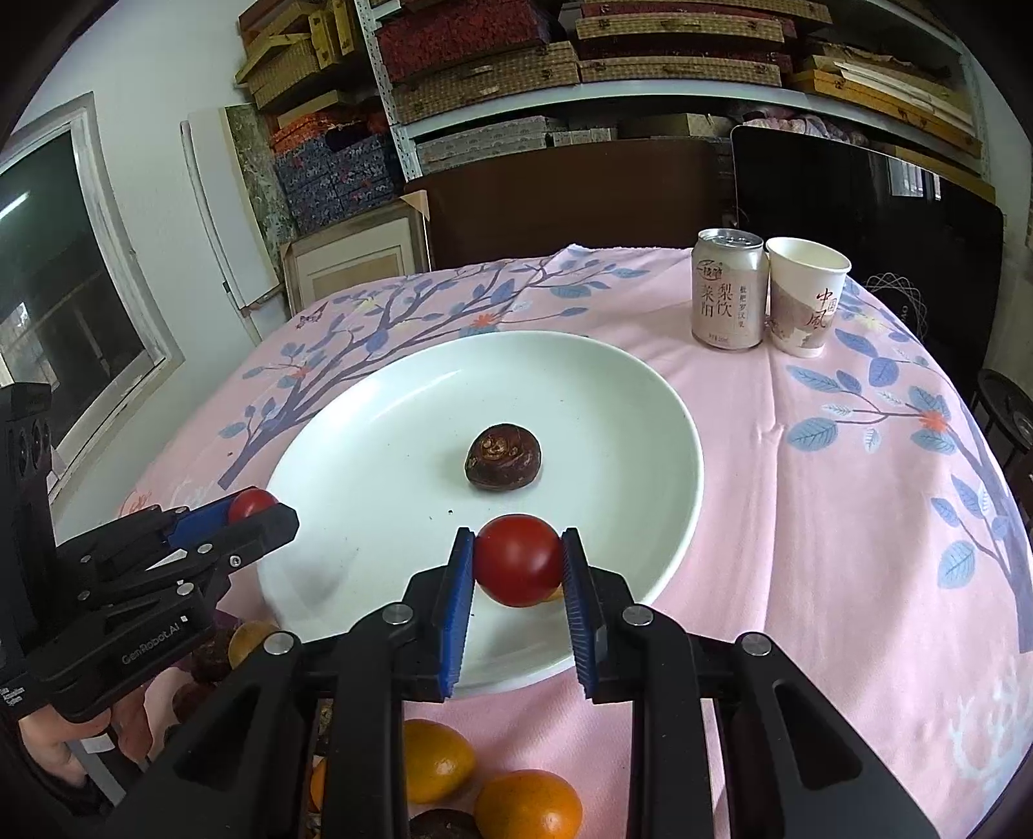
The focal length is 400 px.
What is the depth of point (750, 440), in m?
0.21
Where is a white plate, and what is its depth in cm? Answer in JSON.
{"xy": [378, 490], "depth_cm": 24.1}
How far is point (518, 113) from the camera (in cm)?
85.3
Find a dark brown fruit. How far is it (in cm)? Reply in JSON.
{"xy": [503, 458], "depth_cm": 21.0}
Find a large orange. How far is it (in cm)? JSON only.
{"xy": [439, 758], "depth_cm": 10.5}
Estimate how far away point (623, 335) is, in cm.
32.7
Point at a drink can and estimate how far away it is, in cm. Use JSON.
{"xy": [729, 260], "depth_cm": 23.9}
